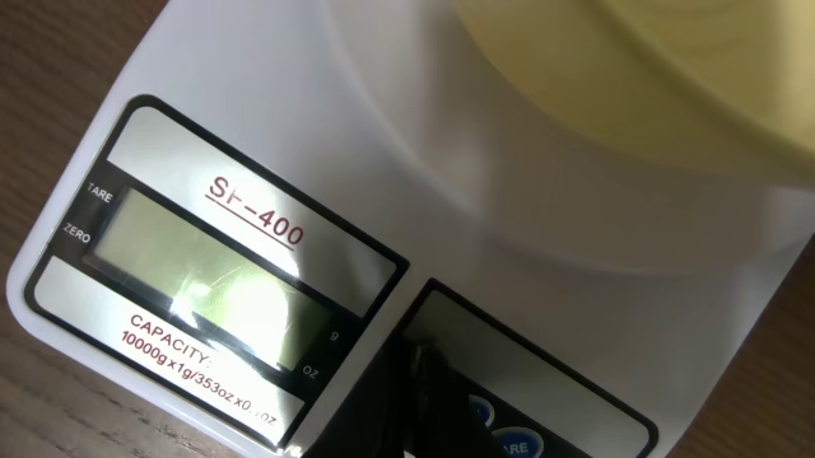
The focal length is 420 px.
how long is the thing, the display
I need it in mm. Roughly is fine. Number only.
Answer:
51
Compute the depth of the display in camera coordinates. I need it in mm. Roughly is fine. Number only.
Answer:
90
